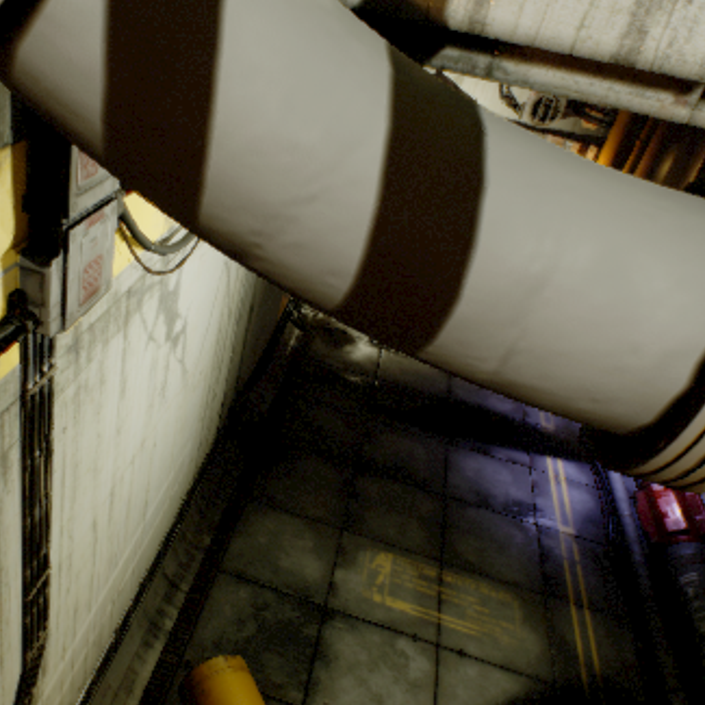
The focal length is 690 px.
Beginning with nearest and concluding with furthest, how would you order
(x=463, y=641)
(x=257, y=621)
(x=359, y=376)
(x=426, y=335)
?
(x=426, y=335)
(x=257, y=621)
(x=463, y=641)
(x=359, y=376)

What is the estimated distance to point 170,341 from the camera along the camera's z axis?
595 centimetres

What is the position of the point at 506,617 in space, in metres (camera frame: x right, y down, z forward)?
(2.01, 3.63, 9.95)

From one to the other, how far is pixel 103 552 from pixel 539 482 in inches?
351

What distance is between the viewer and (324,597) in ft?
30.6

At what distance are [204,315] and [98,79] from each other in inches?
240

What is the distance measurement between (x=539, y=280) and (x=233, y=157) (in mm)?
571

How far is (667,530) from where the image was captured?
37.7 feet

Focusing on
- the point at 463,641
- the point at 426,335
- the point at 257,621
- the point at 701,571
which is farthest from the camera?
the point at 701,571

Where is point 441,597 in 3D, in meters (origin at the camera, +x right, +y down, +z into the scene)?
(1.15, 3.40, 9.91)

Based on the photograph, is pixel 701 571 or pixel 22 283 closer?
pixel 22 283

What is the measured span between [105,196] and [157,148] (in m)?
2.33

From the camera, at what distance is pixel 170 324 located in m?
5.79

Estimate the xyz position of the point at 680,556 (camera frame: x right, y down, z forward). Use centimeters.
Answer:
(466, 299, 1108)

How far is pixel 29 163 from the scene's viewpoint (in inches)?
110

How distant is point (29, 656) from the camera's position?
174 inches

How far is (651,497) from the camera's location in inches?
486

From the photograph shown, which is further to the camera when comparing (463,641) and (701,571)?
(701,571)

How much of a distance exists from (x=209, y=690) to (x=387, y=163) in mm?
7050

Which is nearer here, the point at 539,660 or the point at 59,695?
the point at 59,695

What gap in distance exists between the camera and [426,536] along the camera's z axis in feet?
35.6

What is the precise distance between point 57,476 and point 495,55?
3570 millimetres

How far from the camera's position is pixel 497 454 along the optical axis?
13245mm
